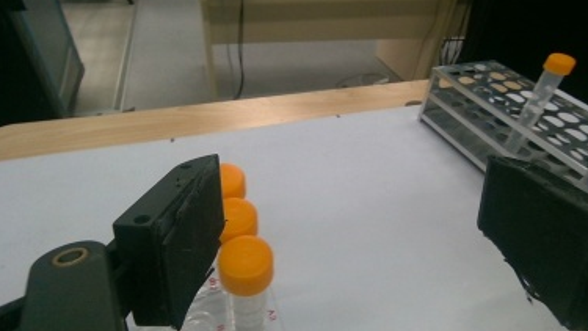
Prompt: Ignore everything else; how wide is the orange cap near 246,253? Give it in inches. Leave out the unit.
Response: 0.8

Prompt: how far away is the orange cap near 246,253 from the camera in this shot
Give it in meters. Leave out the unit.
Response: 0.128

